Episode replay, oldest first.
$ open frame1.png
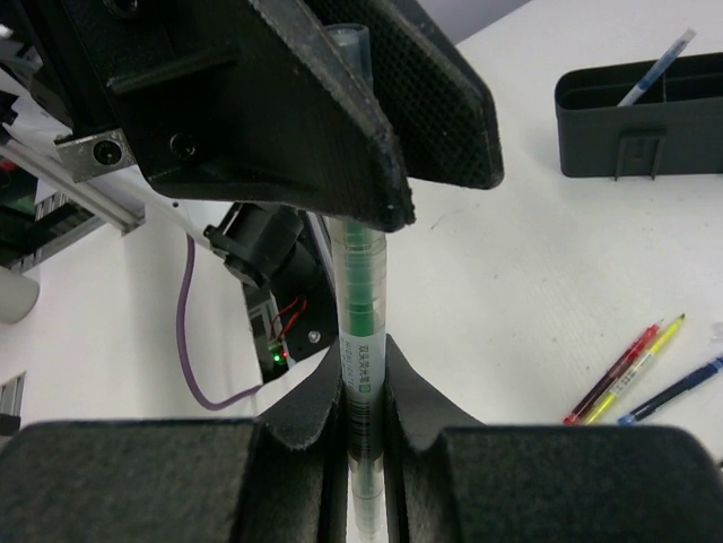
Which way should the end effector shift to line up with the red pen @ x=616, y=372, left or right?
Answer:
Right.
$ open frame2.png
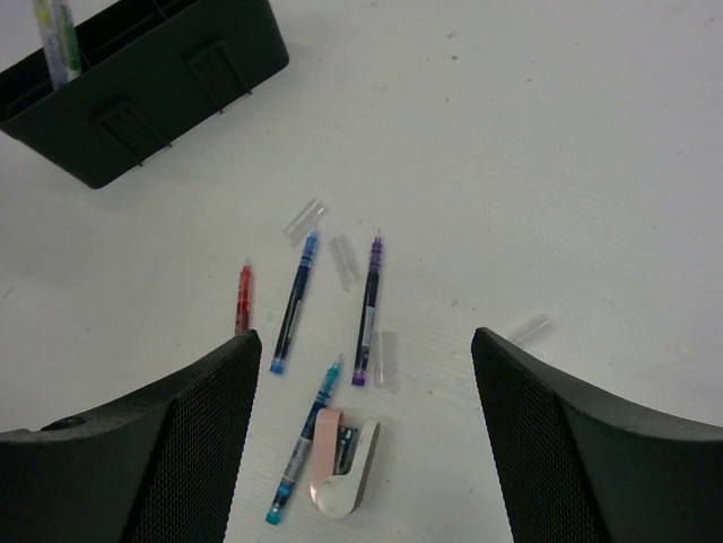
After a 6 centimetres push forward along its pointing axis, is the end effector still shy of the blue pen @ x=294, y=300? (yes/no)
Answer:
Yes.
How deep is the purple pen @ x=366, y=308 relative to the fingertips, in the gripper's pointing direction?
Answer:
11.5 centimetres.
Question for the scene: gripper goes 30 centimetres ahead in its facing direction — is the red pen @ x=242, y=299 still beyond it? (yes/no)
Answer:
No.
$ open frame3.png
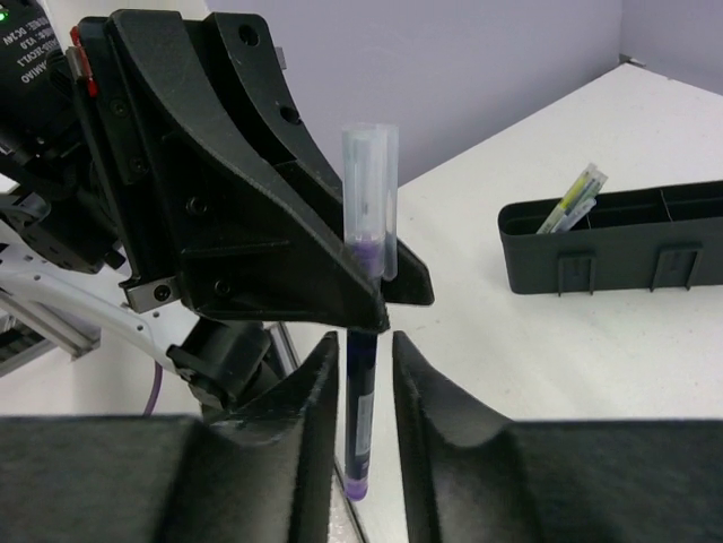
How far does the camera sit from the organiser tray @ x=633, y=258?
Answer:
44.1 centimetres.
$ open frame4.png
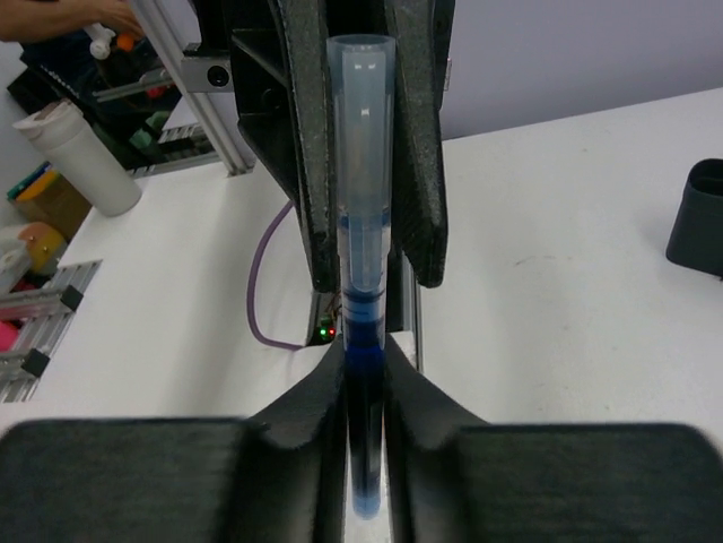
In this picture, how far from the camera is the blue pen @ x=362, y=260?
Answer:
8.3 centimetres.
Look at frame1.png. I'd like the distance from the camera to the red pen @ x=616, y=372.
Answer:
37.2 centimetres.
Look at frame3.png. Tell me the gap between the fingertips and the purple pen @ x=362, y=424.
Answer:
3.1 centimetres.
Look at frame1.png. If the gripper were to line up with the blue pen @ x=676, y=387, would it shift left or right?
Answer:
Right.
